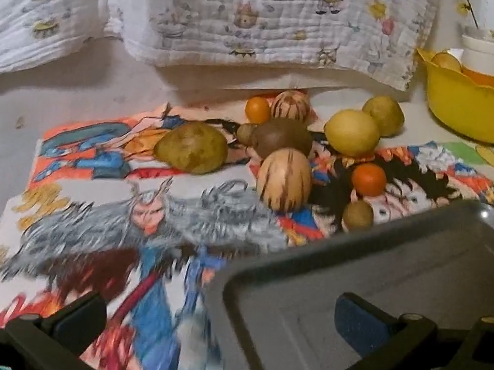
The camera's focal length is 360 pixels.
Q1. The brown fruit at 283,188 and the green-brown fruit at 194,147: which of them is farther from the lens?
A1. green-brown fruit

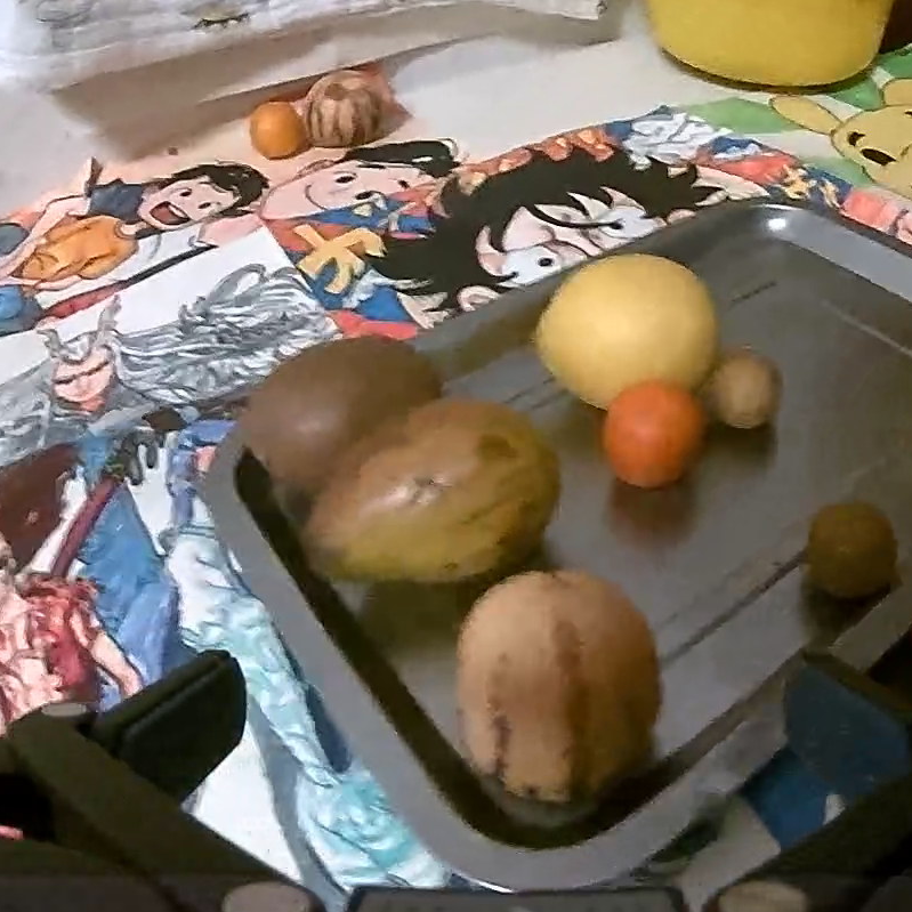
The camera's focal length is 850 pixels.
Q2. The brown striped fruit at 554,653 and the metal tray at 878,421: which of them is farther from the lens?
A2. metal tray

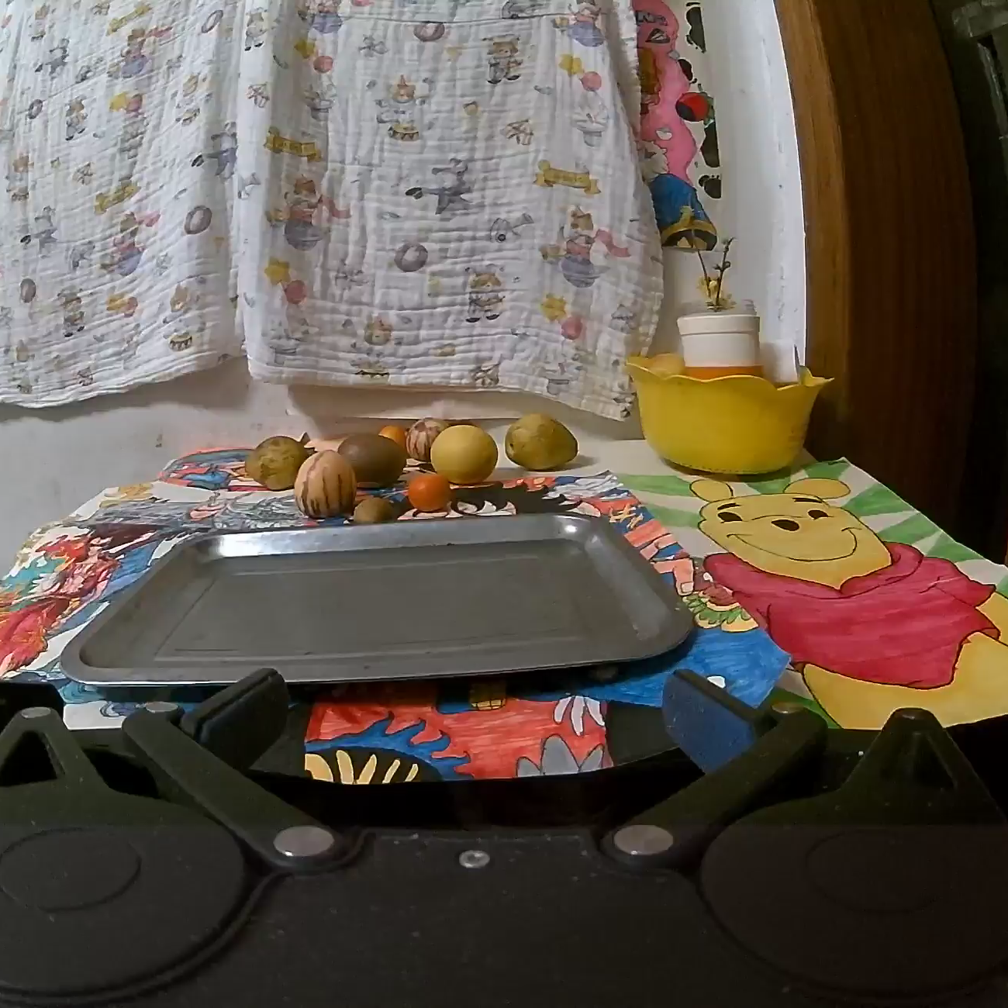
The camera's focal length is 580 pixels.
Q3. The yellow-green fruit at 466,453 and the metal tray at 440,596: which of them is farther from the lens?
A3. yellow-green fruit

